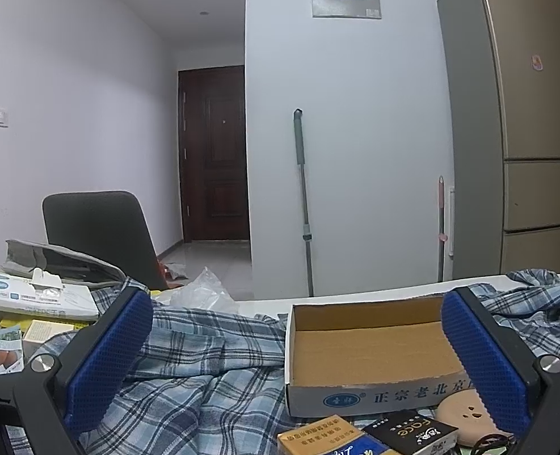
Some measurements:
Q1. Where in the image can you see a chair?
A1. <99, 230>

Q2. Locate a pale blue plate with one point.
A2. I can't spot any pale blue plate.

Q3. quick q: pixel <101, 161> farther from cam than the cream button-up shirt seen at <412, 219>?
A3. I can't spot any cream button-up shirt.

